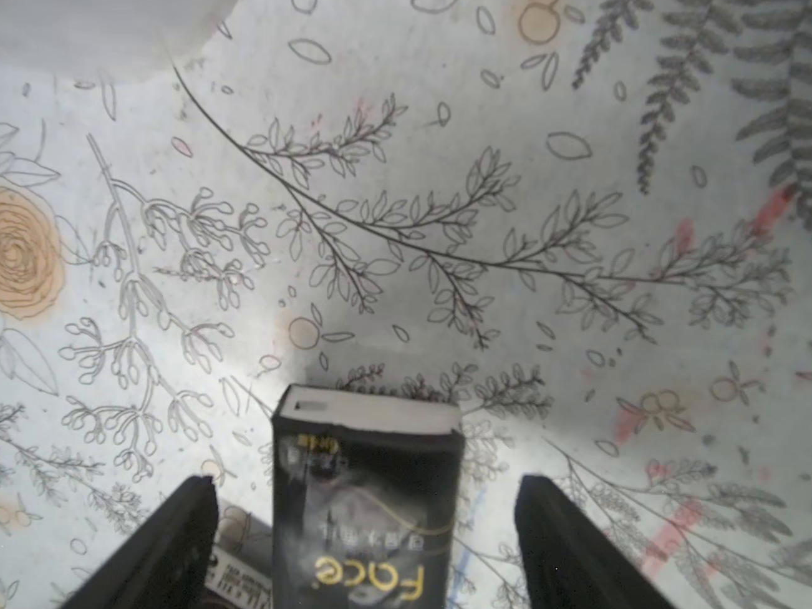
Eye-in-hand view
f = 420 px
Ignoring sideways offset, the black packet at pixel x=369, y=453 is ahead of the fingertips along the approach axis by 0.6cm.
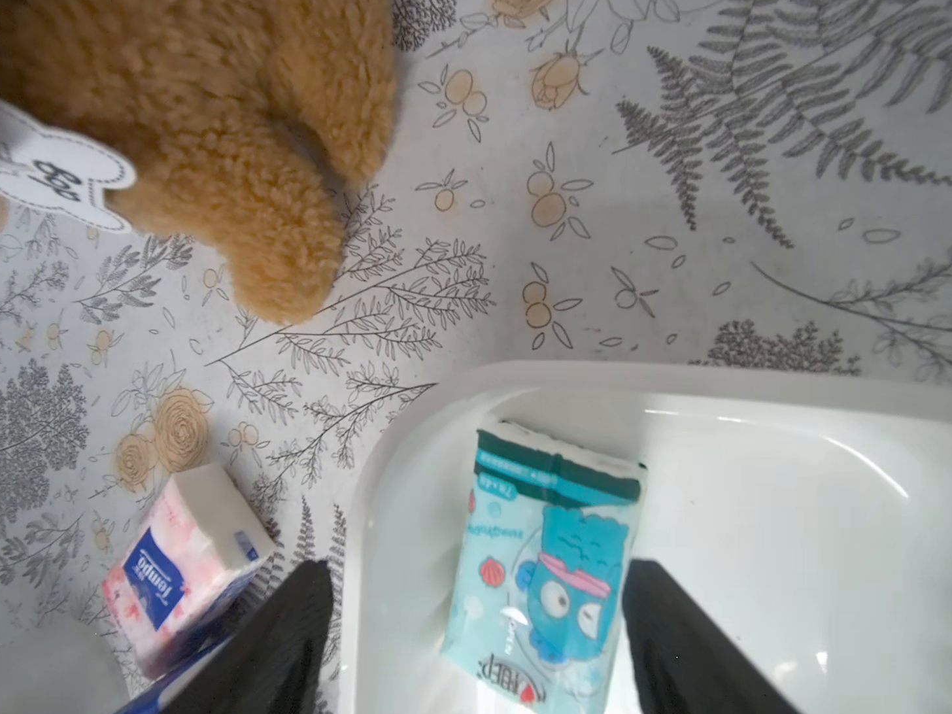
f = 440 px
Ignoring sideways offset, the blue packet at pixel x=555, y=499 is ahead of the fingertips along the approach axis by 3.0cm.
